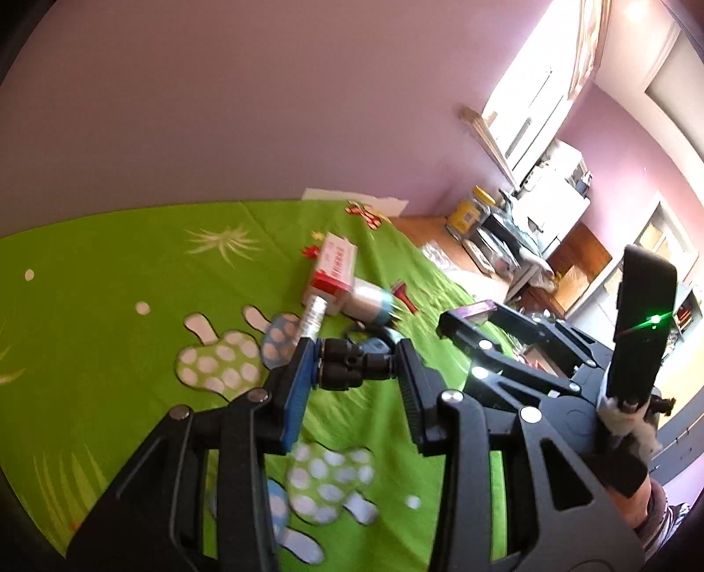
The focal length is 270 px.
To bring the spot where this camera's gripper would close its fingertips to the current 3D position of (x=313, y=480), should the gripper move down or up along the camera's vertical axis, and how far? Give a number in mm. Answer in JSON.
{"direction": "down", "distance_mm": 78}

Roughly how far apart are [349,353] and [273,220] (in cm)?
20.5

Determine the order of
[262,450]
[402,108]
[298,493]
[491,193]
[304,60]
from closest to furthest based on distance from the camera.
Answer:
[262,450]
[298,493]
[304,60]
[402,108]
[491,193]

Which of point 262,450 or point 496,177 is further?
point 496,177

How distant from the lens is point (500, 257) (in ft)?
2.286

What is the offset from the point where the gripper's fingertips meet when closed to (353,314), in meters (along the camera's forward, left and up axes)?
(0.094, 0.001, 0.002)

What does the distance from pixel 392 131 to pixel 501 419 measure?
1.275ft

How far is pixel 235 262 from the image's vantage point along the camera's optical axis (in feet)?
0.681

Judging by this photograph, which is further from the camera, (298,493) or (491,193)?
(491,193)

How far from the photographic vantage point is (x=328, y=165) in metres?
0.331

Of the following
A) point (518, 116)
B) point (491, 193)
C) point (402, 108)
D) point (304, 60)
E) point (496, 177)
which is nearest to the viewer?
point (304, 60)

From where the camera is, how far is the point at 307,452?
0.419 feet

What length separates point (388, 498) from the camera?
0.399ft

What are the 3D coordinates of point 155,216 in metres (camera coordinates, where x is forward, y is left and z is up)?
(0.189, 0.177, 0.052)

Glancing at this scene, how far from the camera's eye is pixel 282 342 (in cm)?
17.8

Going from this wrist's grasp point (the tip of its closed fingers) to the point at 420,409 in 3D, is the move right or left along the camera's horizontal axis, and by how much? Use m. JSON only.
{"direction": "right", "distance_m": 0.020}

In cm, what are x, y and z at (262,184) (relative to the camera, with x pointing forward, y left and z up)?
(28.1, 10.4, 10.3)

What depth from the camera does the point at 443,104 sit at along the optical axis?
374 millimetres

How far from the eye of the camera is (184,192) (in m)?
0.214

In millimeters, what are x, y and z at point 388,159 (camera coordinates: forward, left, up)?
(408, -54, 187)

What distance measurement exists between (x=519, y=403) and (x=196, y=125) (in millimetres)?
290

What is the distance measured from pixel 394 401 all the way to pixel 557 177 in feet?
6.787

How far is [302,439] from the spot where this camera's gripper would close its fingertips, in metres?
0.066

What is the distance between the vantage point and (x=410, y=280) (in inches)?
12.87

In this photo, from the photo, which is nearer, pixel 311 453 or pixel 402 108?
pixel 311 453

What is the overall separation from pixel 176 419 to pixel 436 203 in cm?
74.7

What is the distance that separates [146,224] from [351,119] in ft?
0.831
